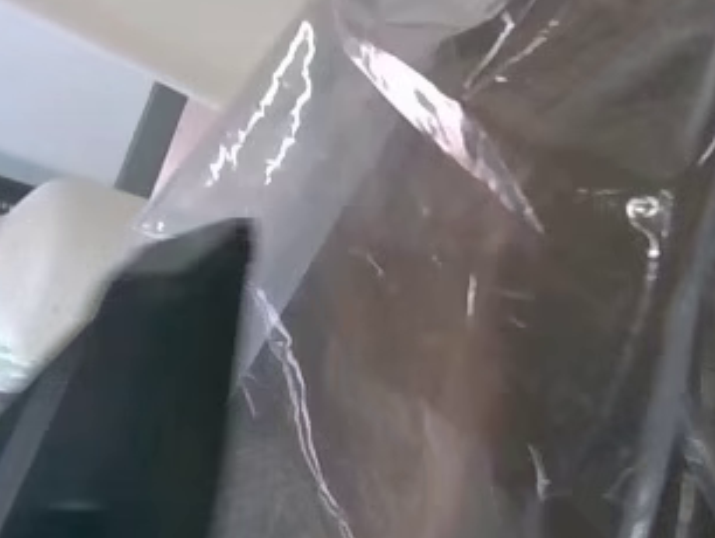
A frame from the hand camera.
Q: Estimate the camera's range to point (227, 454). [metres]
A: Around 0.094m.
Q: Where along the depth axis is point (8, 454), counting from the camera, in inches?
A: Around 2.8in.
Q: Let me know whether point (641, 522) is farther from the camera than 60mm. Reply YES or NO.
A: YES.
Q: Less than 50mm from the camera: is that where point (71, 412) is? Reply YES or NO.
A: NO.
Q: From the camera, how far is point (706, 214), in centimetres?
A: Around 9.8cm.
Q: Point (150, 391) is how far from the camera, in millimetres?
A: Around 74mm.
